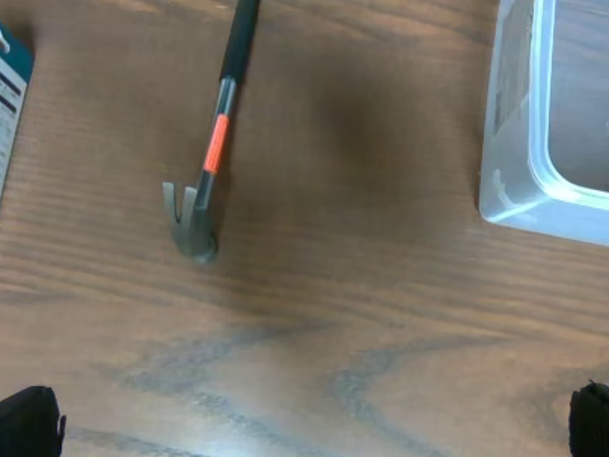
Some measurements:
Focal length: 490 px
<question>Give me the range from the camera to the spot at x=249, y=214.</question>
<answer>11.3 in</answer>
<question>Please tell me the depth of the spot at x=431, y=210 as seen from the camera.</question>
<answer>11.4 in</answer>
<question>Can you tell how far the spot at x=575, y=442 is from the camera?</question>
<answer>3.4 in</answer>
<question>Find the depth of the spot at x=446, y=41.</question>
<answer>12.4 in</answer>
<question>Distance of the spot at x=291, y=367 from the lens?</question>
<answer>10.6 in</answer>
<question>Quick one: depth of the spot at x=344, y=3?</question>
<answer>12.6 in</answer>
